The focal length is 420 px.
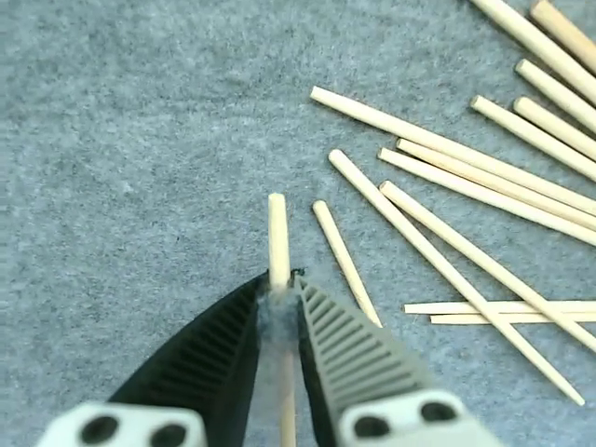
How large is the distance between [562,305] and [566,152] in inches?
3.11

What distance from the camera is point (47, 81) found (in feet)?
0.493

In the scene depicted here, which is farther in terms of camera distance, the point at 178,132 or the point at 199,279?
the point at 199,279

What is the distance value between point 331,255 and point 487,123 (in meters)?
0.081

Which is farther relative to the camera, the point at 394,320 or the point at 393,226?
the point at 394,320

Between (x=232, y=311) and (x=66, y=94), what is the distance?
0.104m

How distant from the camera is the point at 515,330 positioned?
0.668ft

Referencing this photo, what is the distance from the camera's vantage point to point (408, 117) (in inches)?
6.17

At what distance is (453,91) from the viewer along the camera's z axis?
0.500 feet

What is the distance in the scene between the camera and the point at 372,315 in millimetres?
197

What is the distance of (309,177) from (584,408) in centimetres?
20.6

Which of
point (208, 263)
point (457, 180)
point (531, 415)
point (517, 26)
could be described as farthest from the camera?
point (531, 415)

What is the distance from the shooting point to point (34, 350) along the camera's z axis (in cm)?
21.2

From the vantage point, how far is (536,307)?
0.197 m

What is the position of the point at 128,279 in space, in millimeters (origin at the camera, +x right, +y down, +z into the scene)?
(-77, 26, 191)

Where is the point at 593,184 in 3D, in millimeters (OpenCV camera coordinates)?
(120, -16, 171)

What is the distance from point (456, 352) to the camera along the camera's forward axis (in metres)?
0.214

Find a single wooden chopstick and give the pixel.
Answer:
(278, 234)
